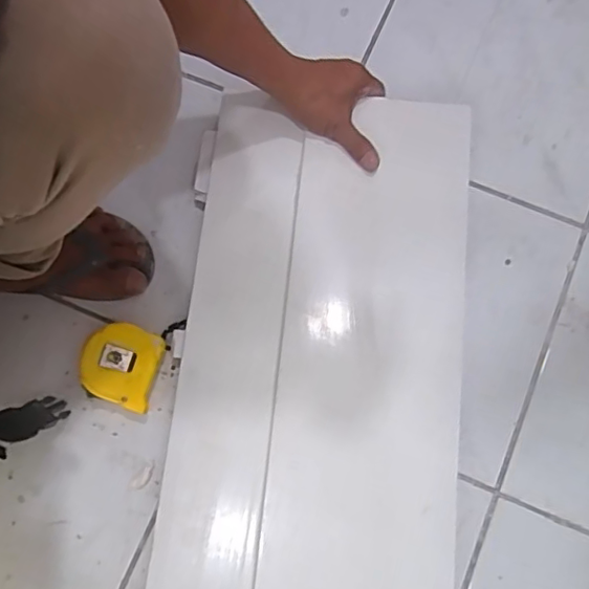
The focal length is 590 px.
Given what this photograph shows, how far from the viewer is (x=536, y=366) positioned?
1.983 feet

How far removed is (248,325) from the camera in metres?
0.578

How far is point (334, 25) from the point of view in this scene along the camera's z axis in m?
0.710

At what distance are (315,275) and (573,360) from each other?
27.9 centimetres

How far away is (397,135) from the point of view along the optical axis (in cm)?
62.9

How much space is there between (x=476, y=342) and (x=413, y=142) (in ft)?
0.729

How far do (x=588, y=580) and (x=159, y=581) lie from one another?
1.306 feet

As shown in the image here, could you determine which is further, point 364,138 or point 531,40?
point 531,40

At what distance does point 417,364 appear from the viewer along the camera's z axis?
0.569 metres

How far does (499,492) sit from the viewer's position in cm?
57.5

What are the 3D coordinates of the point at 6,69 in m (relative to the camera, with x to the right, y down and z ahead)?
(-0.130, -0.101, 0.266)

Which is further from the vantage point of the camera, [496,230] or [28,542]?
[496,230]

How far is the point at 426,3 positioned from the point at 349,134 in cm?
23.9

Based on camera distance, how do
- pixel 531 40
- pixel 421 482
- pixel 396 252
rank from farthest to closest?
pixel 531 40 > pixel 396 252 > pixel 421 482

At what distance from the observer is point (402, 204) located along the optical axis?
61.7 centimetres

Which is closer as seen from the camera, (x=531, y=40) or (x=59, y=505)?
(x=59, y=505)

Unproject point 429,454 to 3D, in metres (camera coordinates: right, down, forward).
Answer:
(0.126, 0.149, 0.549)

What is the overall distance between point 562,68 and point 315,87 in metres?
0.300

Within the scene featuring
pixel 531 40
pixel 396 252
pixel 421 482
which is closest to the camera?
pixel 421 482

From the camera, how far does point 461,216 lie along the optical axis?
632mm

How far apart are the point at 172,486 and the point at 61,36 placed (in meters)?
0.409

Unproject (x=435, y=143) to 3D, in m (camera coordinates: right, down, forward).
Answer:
(0.151, -0.163, 0.633)

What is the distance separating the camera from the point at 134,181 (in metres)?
0.649
